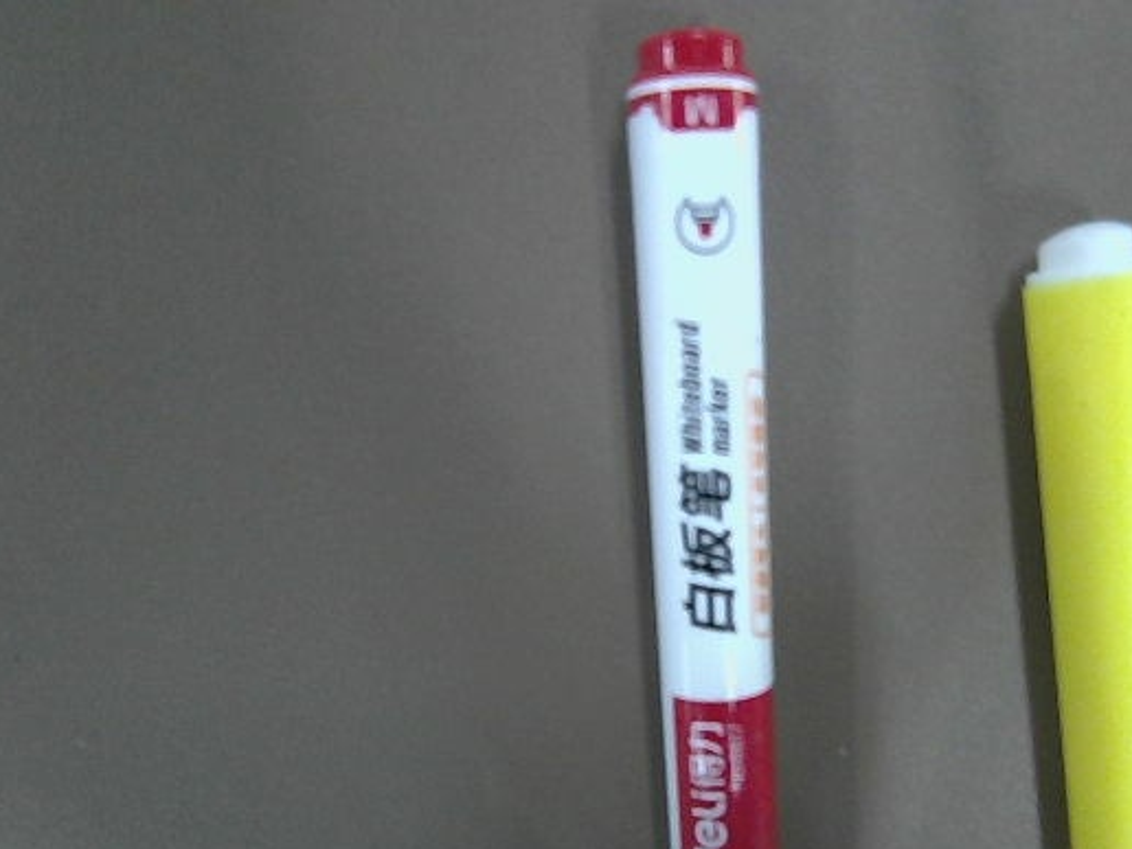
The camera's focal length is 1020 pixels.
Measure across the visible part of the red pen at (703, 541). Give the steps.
Physical span ≈ 1.5 cm
Edge pixels: (651, 543), (767, 539)
Span in the image = √((767 - 651)² + (543 - 539)²) = 116 px
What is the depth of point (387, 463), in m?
0.14
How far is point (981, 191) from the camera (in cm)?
13.3
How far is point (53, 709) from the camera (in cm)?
14.5
